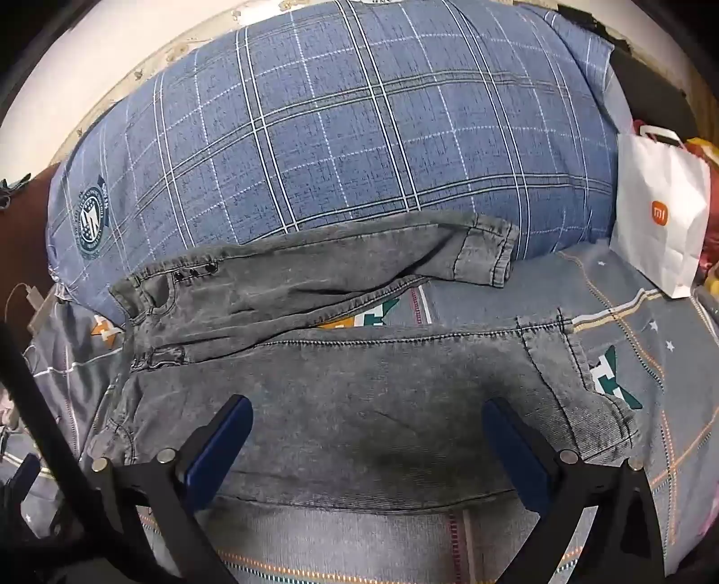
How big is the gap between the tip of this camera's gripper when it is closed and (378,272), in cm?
25.6

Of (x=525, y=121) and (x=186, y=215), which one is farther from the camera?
(x=186, y=215)

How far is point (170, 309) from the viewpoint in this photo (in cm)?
38.7

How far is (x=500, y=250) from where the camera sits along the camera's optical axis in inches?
13.10

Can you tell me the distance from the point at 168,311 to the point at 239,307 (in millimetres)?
146

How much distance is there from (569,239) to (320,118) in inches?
16.32

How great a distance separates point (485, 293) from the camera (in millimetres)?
337

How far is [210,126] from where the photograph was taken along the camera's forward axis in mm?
276

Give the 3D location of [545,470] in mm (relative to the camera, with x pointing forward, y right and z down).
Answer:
(60, 56, 48)

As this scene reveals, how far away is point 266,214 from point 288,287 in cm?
10.6

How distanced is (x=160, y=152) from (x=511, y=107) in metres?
0.517

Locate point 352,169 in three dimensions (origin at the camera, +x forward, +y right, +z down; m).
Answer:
(0.311, -0.012, -0.179)

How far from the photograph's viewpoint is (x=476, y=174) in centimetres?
30.8

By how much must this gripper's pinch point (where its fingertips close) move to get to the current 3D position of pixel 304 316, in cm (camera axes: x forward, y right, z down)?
(23.3, -7.7, -3.3)

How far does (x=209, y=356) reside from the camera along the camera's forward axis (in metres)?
0.347

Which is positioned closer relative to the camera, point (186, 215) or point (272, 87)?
point (272, 87)

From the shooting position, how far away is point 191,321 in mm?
386

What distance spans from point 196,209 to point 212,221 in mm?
34

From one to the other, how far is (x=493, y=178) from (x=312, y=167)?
0.239 m

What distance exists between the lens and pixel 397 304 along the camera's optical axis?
0.357 meters

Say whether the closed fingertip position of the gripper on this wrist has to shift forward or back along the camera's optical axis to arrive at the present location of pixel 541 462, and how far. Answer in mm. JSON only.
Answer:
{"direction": "back", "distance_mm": 65}

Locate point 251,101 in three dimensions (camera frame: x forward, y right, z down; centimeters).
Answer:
(26.4, -14.6, -28.1)

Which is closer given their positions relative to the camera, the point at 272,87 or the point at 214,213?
the point at 272,87

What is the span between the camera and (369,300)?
1.205 feet

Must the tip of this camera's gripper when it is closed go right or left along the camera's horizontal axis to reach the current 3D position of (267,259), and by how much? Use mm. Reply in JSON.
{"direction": "left", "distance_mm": 133}
